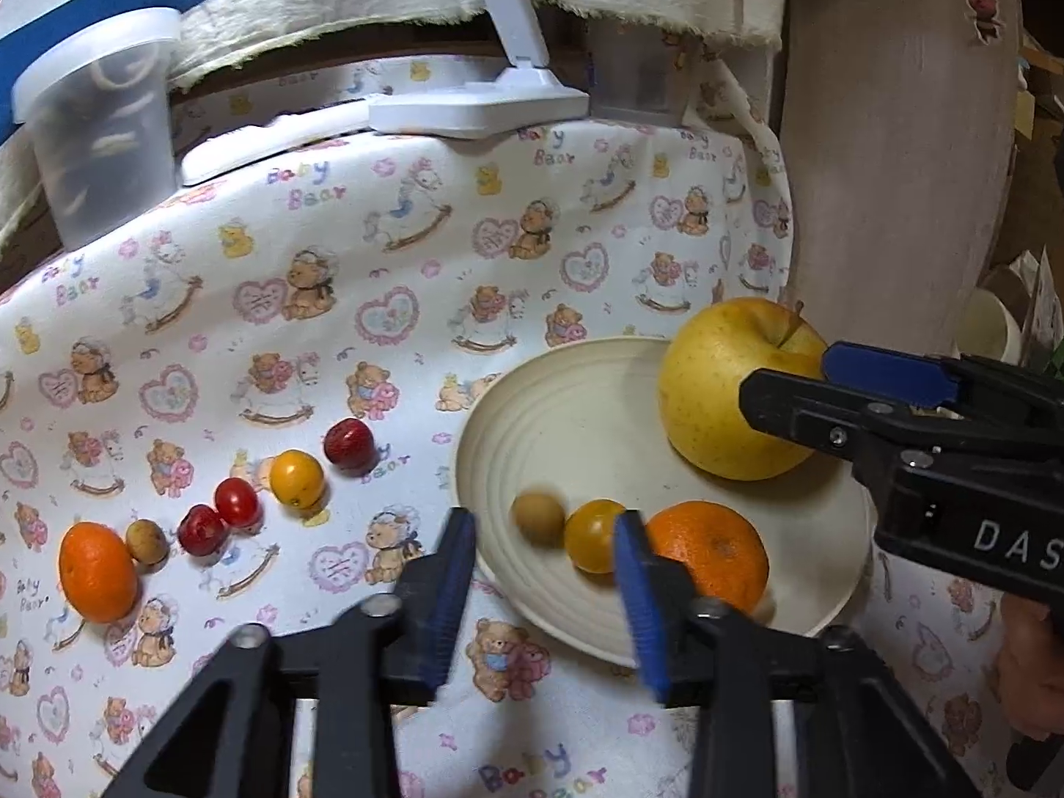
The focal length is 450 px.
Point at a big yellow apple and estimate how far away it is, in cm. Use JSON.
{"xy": [727, 392], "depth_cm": 17.2}
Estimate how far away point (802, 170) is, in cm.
29.2
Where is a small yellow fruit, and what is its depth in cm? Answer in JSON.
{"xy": [592, 535], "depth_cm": 15.8}
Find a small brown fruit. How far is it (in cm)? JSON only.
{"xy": [540, 518], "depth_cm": 17.3}
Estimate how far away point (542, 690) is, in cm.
13.7
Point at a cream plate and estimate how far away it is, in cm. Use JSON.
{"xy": [492, 422], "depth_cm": 22.2}
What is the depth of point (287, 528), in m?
0.186
